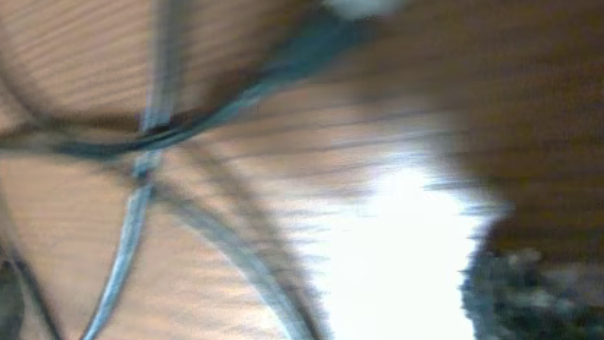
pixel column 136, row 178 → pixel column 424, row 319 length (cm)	8.6
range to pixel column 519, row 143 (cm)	8.8
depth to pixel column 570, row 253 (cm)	9.1
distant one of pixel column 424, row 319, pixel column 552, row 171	pixel column 424, row 319
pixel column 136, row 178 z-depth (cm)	13.6
